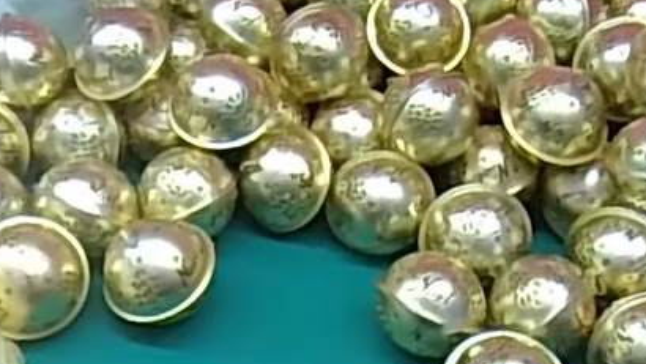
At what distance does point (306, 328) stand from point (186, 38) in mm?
246

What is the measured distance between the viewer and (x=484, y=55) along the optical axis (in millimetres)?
664

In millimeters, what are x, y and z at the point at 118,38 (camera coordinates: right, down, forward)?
(-122, -86, 618)

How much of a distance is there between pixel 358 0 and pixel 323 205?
160 millimetres

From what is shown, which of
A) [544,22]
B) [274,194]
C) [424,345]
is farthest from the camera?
[544,22]

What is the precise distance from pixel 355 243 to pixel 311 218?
30mm

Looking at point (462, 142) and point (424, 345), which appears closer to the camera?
point (424, 345)

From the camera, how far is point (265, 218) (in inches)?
24.41

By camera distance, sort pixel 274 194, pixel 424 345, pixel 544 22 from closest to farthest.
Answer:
1. pixel 424 345
2. pixel 274 194
3. pixel 544 22

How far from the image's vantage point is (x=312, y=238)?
2.067ft

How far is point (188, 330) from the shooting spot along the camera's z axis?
0.58 metres

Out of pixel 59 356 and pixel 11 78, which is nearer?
pixel 59 356

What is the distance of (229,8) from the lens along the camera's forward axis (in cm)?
66.5

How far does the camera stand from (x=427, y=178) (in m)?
0.62

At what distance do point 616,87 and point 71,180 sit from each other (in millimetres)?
344

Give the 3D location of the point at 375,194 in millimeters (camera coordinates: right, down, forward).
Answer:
(31, 7, 600)

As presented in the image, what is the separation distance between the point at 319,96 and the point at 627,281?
0.22m

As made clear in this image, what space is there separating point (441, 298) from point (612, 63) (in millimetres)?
220

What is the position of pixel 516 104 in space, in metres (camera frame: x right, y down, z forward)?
(0.115, -0.046, 0.620)

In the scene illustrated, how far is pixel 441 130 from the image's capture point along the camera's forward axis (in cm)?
61.9

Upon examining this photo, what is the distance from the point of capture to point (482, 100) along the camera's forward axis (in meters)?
0.67

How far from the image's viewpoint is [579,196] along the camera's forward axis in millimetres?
628
